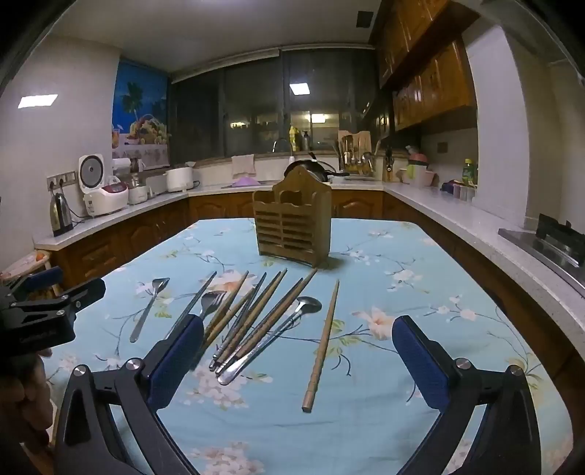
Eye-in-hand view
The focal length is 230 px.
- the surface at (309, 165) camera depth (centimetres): 150
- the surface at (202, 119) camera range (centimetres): 199
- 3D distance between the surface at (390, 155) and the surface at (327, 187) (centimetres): 145
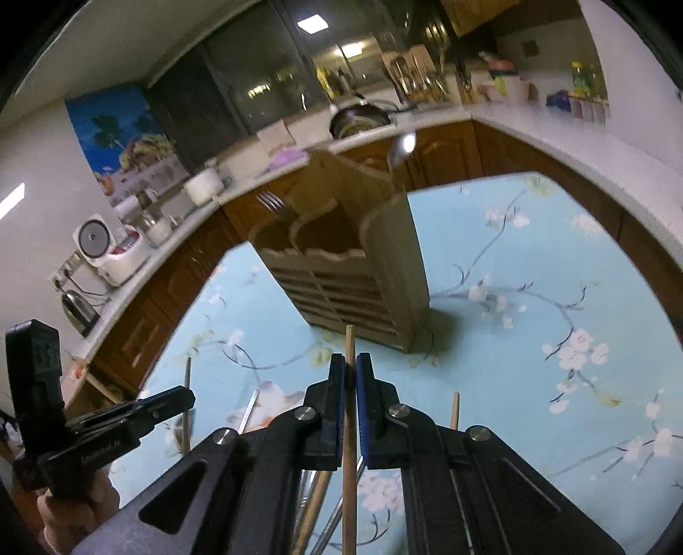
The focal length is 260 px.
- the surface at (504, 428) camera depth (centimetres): 15
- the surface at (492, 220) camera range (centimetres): 34
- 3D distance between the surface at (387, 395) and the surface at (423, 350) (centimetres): 16
